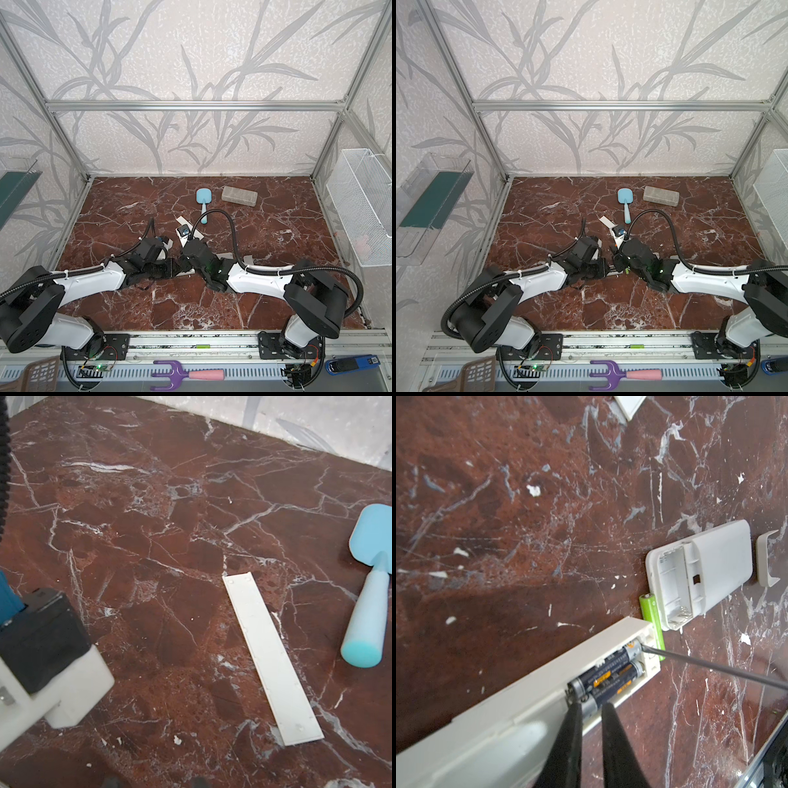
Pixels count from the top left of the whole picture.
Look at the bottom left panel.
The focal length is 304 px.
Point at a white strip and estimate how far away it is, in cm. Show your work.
Position in the image: (273, 659)
Opposite edges: (232, 575), (304, 741)
Apparent size = sqrt((304 - 232)**2 + (741 - 575)**2) = 181 px
True size ~ 14.8 cm
Depth = focal length * true size / apparent size = 304 * 14.8 / 181 = 24.9 cm
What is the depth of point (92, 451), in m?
0.436
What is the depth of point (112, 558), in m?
0.321
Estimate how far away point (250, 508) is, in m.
0.357
